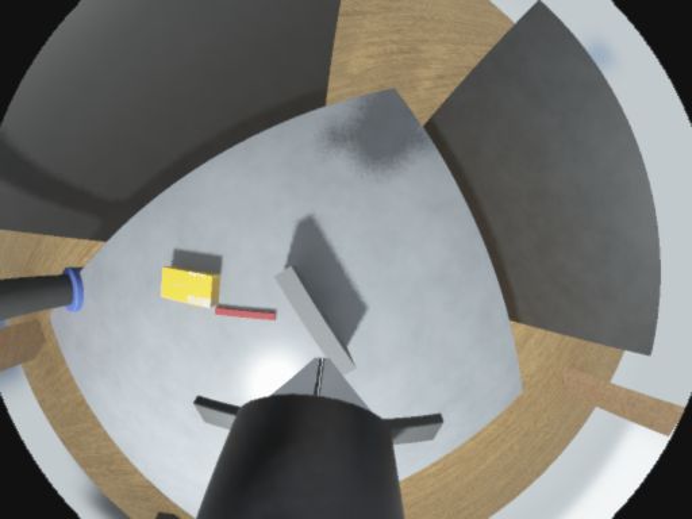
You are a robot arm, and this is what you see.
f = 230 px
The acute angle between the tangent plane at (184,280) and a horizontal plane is 0°.
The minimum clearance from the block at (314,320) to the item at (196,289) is 88 mm.
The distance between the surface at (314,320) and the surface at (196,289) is 159 mm.
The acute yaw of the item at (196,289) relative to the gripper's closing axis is 5°.
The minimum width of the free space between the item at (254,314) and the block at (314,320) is 36 mm.
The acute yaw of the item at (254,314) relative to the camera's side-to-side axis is 3°.
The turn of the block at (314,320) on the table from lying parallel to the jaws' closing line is 57°.
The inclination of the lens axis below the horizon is 82°.
